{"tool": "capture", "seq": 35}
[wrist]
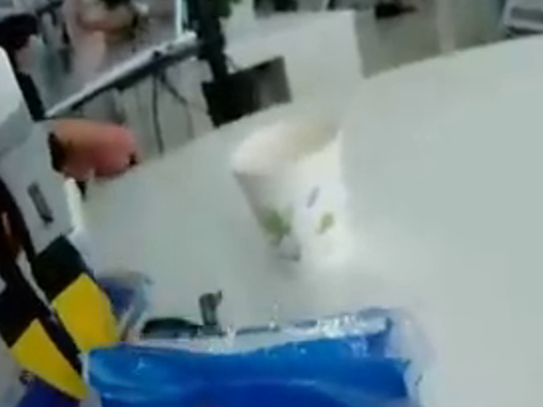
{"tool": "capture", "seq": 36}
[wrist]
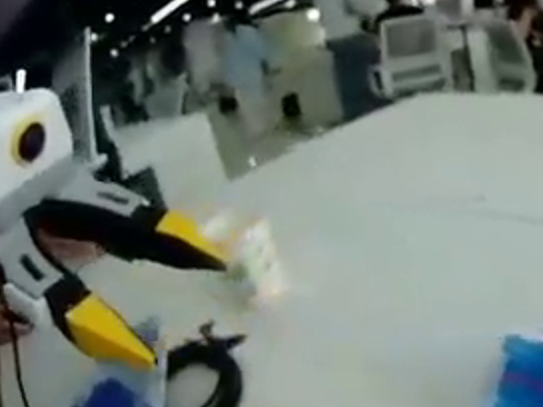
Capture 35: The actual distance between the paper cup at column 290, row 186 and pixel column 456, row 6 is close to 4344 millimeters.
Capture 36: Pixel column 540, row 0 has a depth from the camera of 2053 millimeters.
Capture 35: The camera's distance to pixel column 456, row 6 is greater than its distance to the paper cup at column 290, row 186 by 3442 millimeters.
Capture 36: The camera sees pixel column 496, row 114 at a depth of 783 millimeters.
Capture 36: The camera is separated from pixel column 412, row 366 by 273 millimeters.
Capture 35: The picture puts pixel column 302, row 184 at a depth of 233 millimeters.
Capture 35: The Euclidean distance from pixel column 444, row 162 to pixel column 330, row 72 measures 1746 millimeters.
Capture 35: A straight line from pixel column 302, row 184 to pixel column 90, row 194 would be 457 millimeters long.
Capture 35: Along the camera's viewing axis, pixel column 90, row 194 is 587 millimeters out.
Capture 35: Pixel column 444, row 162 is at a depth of 336 millimeters.
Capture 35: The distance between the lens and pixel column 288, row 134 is 279 millimeters.
